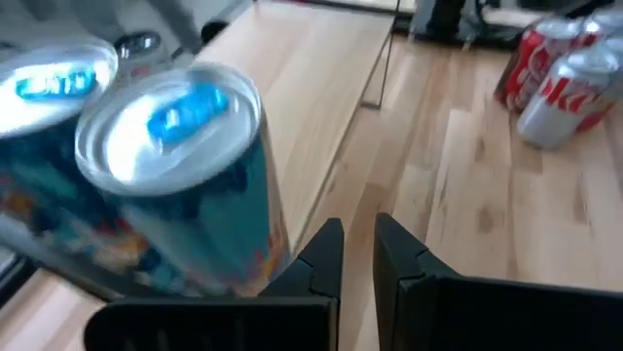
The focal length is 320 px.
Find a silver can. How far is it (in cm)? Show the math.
Pixel: (568, 98)
Endpoints: (544, 81), (592, 113)
Size in pixels = sqrt((592 - 544)**2 + (113 - 81)**2) = 58 px
Physical size ~ 7.2 cm
Distance = focal length * physical size / size in pixels = 320 * 7.2 / 58 = 39.7 cm
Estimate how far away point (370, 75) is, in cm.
32.0
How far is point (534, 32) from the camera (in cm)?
42.3
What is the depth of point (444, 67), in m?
0.576
